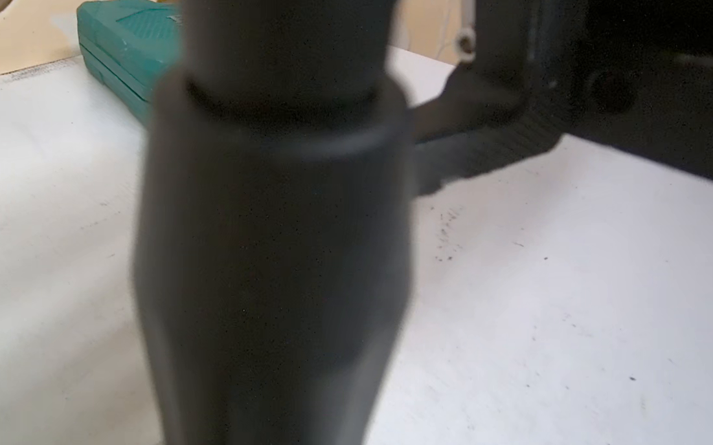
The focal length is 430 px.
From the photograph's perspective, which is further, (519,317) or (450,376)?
(519,317)

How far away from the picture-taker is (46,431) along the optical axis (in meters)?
0.14

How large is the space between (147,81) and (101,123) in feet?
0.20

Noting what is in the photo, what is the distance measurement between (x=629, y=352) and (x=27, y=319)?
11.72 inches

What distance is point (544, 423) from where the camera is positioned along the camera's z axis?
206mm

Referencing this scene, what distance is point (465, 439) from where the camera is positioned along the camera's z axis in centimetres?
19.0

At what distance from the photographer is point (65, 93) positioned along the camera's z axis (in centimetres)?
34.4

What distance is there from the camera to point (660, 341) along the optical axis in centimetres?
26.2

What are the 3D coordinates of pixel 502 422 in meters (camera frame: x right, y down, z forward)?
(0.060, 0.080, 0.201)

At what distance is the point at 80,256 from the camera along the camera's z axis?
212mm

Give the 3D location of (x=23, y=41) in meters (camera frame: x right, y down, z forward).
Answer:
(-0.334, -0.174, 0.381)

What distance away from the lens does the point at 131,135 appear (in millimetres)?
314

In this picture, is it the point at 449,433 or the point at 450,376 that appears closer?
the point at 449,433

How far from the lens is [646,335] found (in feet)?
0.86

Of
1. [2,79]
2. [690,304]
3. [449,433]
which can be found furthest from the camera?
[2,79]

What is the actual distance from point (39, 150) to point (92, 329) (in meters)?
0.17

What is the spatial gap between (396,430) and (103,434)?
11.8 cm

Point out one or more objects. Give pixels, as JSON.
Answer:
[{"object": "thicker tapered collar", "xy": [278, 270]}]
